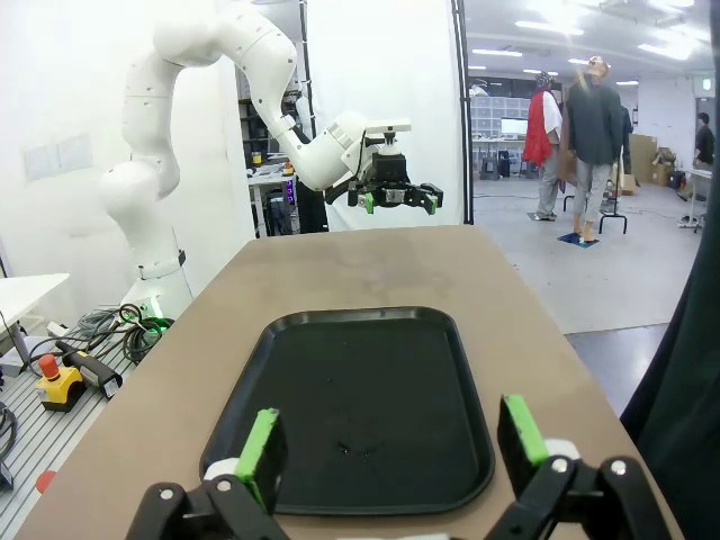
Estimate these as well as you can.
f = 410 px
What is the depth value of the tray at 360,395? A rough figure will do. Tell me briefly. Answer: Maybe 0.4 m.
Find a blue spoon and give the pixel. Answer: I can't spot any blue spoon.
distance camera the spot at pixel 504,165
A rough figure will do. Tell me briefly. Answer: It's about 6.0 m away.
